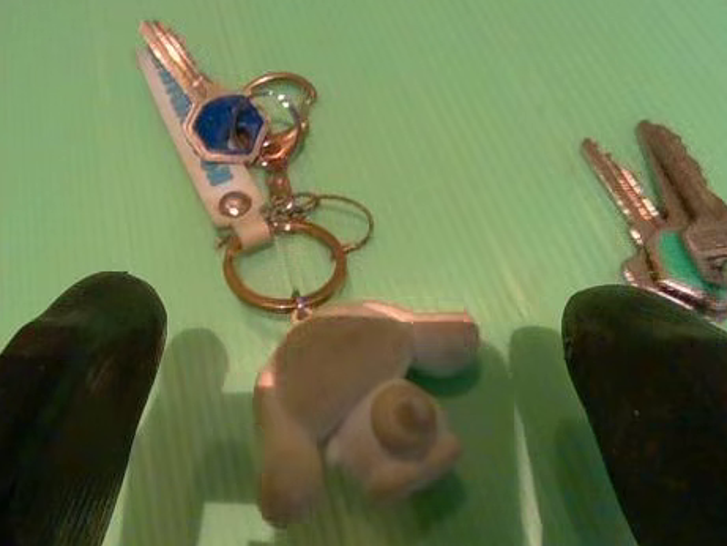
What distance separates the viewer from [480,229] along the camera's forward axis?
5.75 inches

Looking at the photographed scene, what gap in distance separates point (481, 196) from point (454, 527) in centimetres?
7.2

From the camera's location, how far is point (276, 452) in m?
0.109

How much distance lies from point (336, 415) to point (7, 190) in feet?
0.370

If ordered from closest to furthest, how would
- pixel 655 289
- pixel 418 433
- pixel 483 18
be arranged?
1. pixel 418 433
2. pixel 655 289
3. pixel 483 18

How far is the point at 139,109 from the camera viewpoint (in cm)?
16.8

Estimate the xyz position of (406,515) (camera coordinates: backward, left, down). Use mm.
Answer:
(-121, -8, 45)

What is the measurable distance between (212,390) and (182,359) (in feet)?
0.033

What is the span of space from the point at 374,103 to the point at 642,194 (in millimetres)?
67

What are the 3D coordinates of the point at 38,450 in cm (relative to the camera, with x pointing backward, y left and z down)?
(-6.1, 3.2, 1.8)

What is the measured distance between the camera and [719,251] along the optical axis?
0.444 ft

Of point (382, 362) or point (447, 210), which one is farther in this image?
point (447, 210)

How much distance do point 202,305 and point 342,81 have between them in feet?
0.230

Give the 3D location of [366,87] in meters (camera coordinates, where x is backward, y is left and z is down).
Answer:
(-0.165, -0.001, -0.048)

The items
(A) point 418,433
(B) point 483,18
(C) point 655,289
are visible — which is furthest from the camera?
(B) point 483,18

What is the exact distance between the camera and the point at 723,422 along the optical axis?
6.8 centimetres

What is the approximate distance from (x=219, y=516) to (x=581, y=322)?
0.075 m

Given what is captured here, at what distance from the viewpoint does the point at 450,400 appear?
12.9 centimetres

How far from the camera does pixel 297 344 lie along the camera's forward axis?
0.117m

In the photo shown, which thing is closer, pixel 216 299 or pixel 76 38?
pixel 216 299

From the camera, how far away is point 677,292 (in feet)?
0.445

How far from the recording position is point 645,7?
171 millimetres
